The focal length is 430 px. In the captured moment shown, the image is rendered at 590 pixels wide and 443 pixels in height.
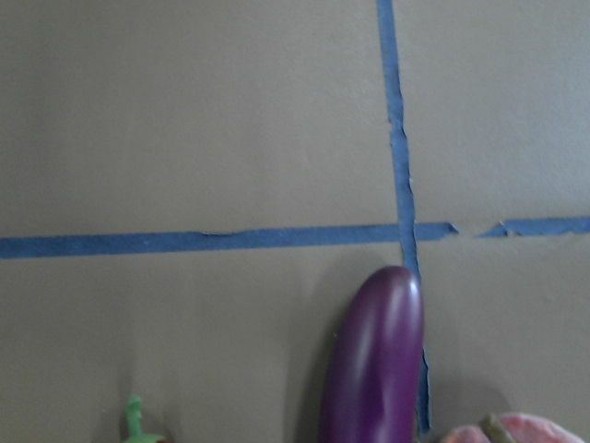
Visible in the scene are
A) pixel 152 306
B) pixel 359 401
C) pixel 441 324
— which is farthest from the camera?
pixel 441 324

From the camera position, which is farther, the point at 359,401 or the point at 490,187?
the point at 490,187

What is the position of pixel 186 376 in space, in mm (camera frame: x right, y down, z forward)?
(-51, 72, 203)

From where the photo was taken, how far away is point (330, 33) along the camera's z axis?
0.242 metres

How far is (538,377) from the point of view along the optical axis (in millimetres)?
233

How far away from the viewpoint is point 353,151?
234 mm

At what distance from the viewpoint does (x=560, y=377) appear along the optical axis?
0.235 m

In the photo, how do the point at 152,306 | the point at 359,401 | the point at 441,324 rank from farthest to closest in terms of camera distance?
the point at 441,324 → the point at 152,306 → the point at 359,401

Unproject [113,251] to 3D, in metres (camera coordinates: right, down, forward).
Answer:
(-0.087, 0.013, 0.206)

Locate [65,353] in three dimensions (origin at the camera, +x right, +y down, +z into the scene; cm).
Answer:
(-10.5, 5.9, 19.6)

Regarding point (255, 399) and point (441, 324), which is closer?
point (255, 399)

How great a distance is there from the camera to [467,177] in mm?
243

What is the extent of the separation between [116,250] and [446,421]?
187 mm

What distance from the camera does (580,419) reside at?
0.234 m

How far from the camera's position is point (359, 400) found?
18.2 centimetres

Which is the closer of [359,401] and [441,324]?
[359,401]

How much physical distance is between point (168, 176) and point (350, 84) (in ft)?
0.367

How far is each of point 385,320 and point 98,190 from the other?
0.490ft

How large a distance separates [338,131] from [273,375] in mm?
131

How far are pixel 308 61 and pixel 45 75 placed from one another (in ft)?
0.442

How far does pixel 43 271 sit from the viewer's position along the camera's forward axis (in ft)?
0.654

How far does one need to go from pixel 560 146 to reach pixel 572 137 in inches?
0.44

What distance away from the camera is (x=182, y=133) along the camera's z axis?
220 mm
